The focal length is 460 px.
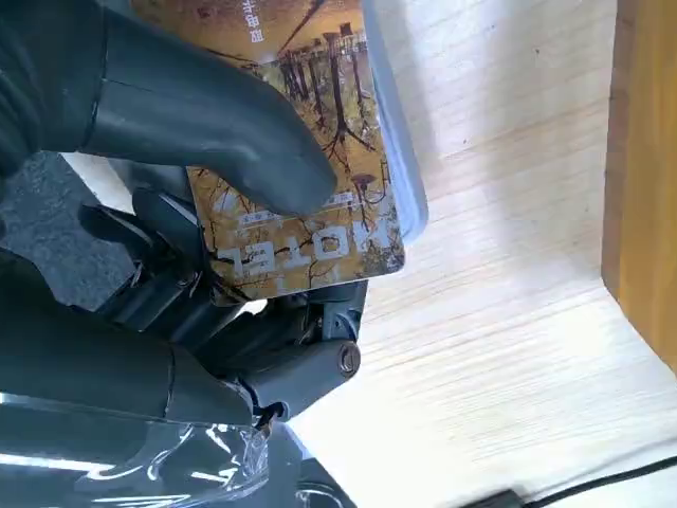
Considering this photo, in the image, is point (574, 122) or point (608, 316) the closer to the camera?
point (574, 122)

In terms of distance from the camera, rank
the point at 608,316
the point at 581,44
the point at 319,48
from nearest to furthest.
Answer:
the point at 319,48 → the point at 581,44 → the point at 608,316

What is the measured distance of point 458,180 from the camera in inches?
8.81

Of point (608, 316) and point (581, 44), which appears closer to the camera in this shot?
point (581, 44)

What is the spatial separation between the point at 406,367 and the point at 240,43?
240mm

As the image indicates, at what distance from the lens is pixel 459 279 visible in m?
0.262

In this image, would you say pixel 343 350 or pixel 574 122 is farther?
pixel 574 122

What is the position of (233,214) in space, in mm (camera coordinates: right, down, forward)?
(-30, -11, 128)

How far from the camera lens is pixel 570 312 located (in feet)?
0.935

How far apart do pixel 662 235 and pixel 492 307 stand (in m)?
0.103

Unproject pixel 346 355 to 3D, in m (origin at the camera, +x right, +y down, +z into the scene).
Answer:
(0.002, 0.030, 0.137)

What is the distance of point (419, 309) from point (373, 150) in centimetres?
16.8

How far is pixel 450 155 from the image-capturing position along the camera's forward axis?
0.706ft

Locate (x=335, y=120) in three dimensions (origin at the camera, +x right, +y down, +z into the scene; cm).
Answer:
(-0.1, -3.5, 11.9)

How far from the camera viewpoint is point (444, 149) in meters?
0.213

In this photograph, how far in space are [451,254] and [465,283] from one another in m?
0.024

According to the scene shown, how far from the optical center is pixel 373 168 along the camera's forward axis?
123mm

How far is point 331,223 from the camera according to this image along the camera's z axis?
126mm

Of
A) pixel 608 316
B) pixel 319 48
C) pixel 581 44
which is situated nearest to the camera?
pixel 319 48

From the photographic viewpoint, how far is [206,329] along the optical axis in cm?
13.8

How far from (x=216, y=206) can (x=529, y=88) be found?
14.8 centimetres

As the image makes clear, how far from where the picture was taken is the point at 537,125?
8.26 inches

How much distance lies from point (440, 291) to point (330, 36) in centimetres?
18.1
